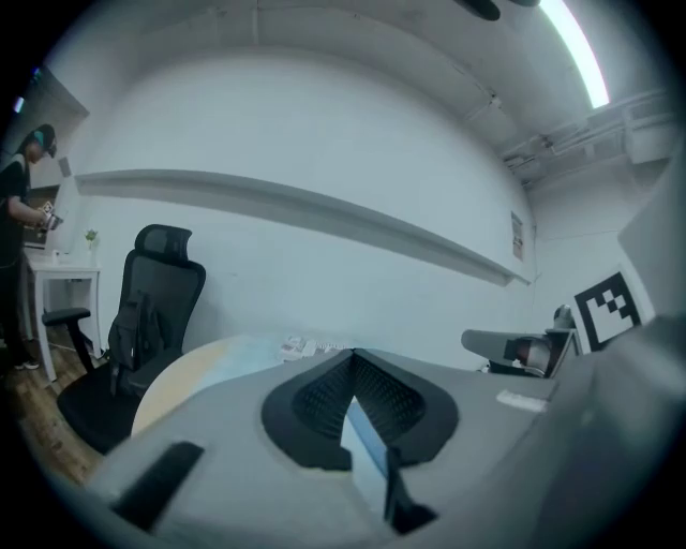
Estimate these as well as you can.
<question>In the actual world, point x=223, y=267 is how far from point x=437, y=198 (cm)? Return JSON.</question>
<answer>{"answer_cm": 147.9}</answer>
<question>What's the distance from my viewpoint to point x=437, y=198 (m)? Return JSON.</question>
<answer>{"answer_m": 1.017}</answer>
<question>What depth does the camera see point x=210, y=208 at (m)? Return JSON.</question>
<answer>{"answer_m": 0.791}</answer>
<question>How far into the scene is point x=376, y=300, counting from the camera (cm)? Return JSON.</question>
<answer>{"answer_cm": 103.9}</answer>
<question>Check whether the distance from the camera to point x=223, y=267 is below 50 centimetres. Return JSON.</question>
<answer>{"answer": false}</answer>
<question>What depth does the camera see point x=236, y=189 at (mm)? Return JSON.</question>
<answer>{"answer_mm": 831}</answer>
